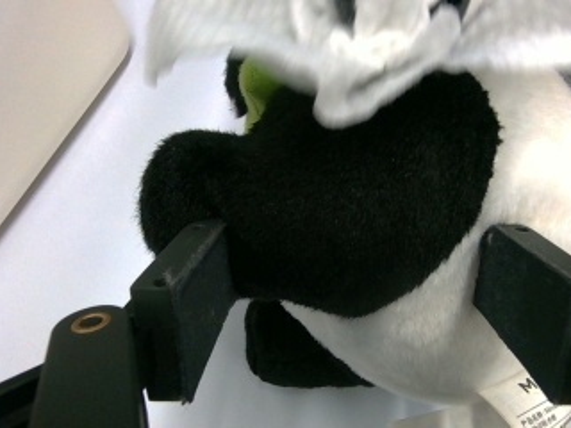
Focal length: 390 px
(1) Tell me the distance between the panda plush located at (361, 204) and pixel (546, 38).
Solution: Approximately 4.8 centimetres.
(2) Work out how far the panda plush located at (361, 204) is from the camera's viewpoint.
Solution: Approximately 8.4 centimetres.
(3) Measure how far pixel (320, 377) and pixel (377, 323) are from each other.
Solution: Approximately 9.4 centimetres.
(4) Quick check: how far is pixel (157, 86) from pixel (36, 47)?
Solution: Approximately 7.7 centimetres.
